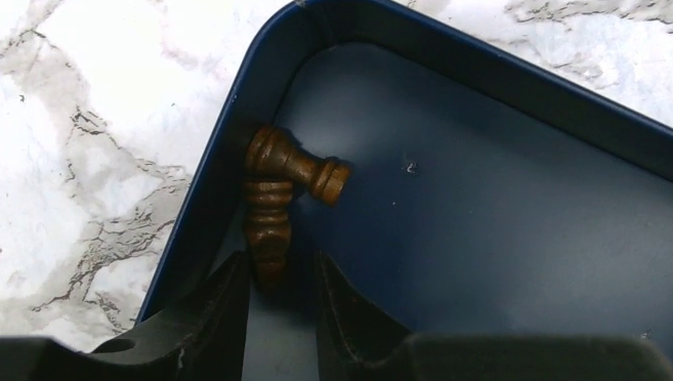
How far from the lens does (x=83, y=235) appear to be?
16.2 cm

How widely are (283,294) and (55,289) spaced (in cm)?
9.3

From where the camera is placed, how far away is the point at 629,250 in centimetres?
14.5

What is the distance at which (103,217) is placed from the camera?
16.0 cm

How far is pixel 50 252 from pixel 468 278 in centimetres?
15.6

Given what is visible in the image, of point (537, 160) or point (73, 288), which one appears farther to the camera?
point (73, 288)

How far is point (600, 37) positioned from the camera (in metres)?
0.14

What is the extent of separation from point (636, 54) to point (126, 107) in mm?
165

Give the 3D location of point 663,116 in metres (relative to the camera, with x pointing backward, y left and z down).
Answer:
(-0.141, -0.098, -0.022)

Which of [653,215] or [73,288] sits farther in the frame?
[73,288]

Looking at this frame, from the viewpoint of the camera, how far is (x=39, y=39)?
0.15 m

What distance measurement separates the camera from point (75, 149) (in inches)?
6.20

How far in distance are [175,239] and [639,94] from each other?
0.466ft

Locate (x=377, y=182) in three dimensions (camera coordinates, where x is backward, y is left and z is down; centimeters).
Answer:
(-14.8, -1.3, -0.2)

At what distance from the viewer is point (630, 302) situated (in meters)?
0.15

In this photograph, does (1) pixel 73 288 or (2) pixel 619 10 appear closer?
(2) pixel 619 10

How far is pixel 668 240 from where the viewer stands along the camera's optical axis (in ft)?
0.47

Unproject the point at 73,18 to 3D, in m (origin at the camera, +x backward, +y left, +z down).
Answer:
(-0.151, 0.094, -0.061)

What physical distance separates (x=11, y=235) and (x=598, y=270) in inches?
8.37

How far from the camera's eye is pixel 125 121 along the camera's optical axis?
0.507 feet

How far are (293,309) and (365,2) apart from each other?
102 mm
